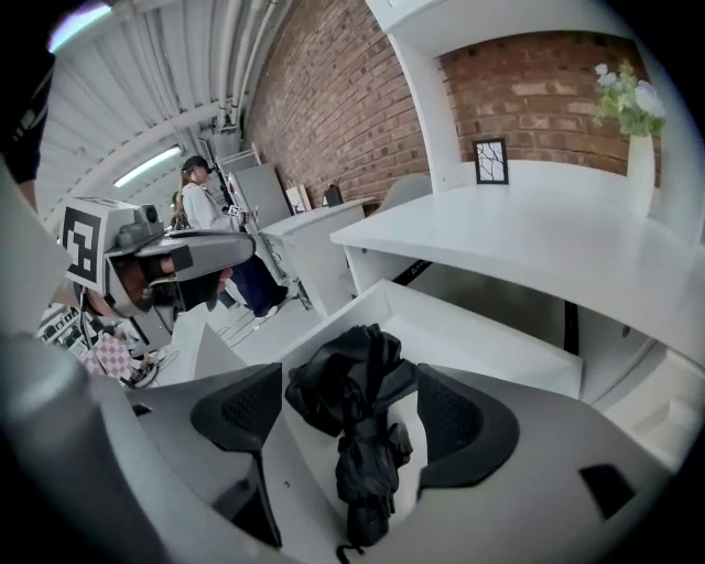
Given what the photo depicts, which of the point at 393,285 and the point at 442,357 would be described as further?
the point at 393,285

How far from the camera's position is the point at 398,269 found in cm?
38.1

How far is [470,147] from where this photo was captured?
1.439 ft

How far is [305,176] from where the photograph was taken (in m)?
1.412

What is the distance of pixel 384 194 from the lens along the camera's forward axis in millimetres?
888

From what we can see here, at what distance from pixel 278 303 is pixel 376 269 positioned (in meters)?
1.506

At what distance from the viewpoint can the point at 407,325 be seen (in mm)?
304

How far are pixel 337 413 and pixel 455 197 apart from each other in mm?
425

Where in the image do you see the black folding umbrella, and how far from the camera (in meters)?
(358, 430), 0.152 meters

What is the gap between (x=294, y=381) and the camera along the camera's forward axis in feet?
0.556

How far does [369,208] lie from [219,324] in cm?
206.8

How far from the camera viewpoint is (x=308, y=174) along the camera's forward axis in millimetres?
1352

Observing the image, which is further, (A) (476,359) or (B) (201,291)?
(A) (476,359)

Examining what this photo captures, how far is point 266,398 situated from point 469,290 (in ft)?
1.336

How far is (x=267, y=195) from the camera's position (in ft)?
5.834

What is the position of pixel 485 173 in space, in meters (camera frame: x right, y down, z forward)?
(0.443, -0.359, 0.402)

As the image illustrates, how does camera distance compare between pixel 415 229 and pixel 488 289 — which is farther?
pixel 488 289

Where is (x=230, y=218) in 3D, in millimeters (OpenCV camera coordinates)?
(-870, -462, 1016)
